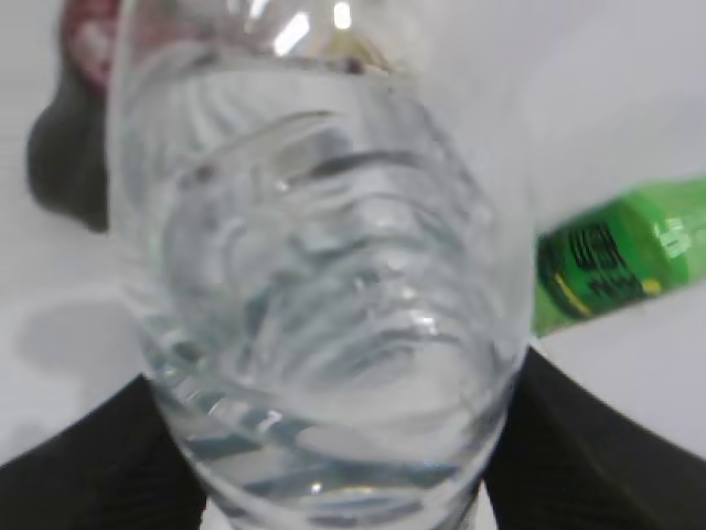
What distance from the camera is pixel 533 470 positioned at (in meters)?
0.082

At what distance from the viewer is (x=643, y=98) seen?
371mm

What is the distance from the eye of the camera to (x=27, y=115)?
0.887ft

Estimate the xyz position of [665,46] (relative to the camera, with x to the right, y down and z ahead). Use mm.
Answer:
(209, -133, 368)

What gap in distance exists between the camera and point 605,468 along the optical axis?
0.215 feet

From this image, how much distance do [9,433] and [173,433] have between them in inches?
6.61

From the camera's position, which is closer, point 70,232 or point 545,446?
point 545,446

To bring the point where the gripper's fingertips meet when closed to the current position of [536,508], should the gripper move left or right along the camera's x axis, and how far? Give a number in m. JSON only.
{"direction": "right", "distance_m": 0.028}

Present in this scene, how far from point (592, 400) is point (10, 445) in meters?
0.215

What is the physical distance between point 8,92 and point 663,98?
39.5 centimetres

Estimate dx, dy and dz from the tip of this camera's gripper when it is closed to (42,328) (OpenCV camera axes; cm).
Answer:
(-13.2, 1.0, 11.2)

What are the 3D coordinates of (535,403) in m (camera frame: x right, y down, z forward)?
(0.027, 0.024, 0.083)

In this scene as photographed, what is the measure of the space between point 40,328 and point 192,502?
0.174 m

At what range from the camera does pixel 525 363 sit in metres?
0.096

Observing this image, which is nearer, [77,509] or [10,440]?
[77,509]

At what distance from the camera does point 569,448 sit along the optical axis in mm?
71

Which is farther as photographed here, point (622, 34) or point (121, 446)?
point (622, 34)

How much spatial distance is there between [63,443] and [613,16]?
1.336ft

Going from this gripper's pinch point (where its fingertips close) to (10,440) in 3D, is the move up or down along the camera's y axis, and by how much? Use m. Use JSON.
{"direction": "down", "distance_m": 0.049}

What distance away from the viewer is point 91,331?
24.2 cm

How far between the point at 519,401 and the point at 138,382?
6.2 cm

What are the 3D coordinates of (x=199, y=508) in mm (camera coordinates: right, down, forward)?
(-28, 48, 99)

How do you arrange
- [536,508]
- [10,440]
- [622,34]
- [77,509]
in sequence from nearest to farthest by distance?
[77,509] < [536,508] < [10,440] < [622,34]

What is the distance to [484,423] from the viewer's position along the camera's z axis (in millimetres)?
105

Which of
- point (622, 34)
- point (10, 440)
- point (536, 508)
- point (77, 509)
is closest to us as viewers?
point (77, 509)

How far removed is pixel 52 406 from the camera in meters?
0.221

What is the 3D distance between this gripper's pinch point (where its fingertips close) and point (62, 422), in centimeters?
16.0
